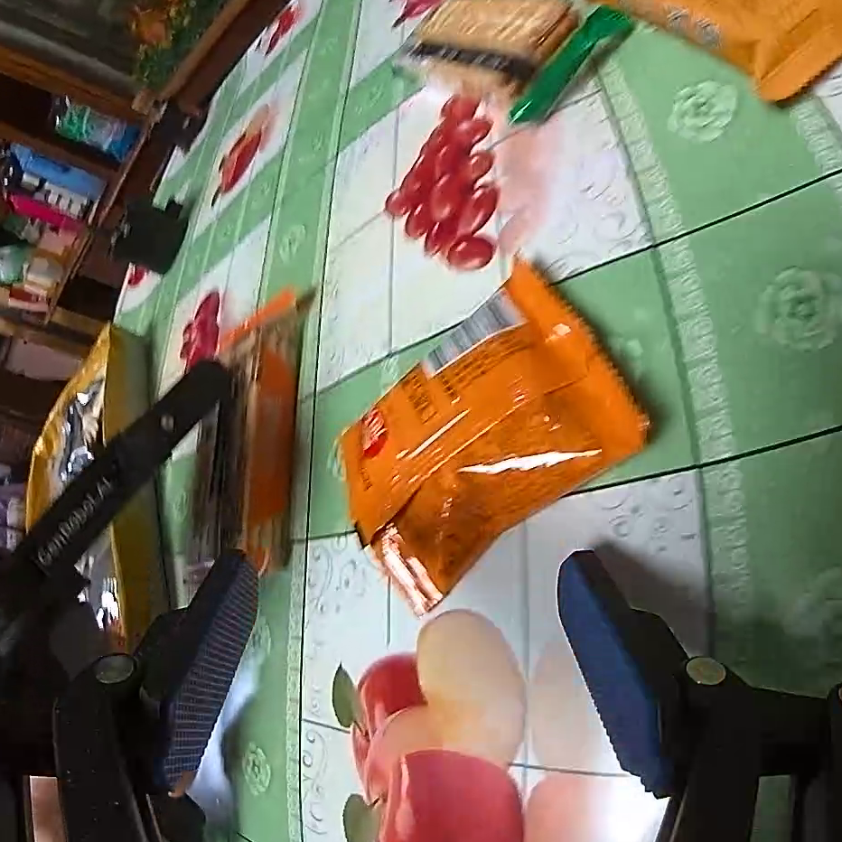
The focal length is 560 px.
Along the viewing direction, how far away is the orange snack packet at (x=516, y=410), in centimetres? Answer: 12.7 cm or so.
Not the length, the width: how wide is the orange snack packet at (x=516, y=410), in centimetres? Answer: Approximately 5.0 cm.
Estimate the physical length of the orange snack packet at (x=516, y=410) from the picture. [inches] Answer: around 3.1 in
